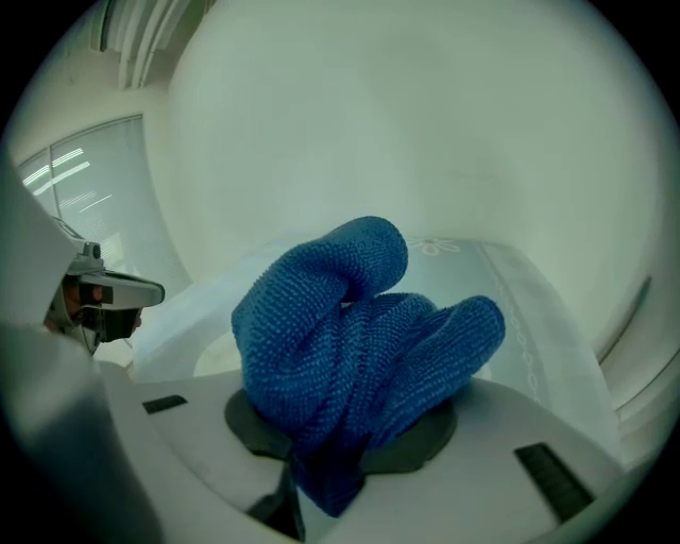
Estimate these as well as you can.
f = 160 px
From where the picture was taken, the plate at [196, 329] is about 22 centimeters away.
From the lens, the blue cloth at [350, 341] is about 7 centimeters away.
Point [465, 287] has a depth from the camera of 23 centimeters.
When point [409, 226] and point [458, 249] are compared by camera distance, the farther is point [409, 226].
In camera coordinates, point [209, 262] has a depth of 102 centimeters.
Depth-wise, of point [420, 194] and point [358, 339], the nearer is point [358, 339].
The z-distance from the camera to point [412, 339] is 7 centimeters.
